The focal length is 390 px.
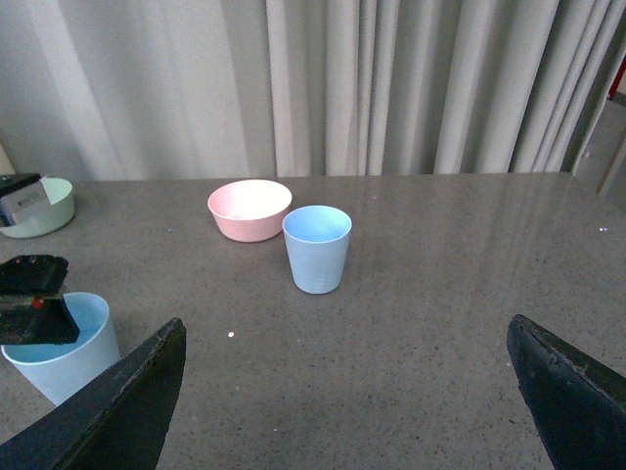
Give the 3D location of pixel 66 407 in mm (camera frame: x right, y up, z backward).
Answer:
(-43, -29, -68)

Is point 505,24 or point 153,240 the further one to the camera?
point 505,24

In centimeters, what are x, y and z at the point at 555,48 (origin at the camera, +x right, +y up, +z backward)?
(37.5, 29.7, -59.8)

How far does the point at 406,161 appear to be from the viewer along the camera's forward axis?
735 mm

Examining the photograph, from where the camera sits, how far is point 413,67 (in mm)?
636

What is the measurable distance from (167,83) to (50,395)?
0.51 metres

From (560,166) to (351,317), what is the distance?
568mm

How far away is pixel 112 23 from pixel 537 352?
0.71m

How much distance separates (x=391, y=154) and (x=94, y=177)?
0.56m

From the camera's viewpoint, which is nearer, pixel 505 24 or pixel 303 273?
pixel 303 273

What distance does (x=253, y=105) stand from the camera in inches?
25.69

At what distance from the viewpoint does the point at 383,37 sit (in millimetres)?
586

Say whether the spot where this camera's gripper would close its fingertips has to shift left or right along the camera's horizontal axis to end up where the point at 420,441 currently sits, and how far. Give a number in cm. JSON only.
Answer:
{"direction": "right", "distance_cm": 7.8}

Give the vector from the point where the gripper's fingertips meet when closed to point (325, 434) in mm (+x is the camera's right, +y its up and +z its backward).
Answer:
(2, -135, -214)

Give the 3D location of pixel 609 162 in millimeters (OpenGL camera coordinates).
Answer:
(554, 145, -720)

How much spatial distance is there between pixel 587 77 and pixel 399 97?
0.29 m

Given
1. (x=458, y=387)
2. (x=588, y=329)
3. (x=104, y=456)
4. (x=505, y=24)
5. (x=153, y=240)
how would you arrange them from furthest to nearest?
(x=505, y=24), (x=153, y=240), (x=588, y=329), (x=458, y=387), (x=104, y=456)

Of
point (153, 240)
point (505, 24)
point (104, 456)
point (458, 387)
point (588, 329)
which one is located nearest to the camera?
point (104, 456)

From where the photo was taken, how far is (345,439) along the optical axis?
311mm

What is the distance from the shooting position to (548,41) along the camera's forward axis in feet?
1.98

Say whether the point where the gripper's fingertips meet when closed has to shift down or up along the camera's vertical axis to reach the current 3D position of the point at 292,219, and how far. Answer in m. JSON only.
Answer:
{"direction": "up", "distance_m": 0.046}

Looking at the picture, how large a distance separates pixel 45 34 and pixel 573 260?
824 millimetres

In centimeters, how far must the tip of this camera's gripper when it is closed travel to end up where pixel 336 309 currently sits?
33.8

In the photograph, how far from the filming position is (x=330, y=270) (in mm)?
433

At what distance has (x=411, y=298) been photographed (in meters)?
0.45

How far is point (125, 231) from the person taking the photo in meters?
0.57
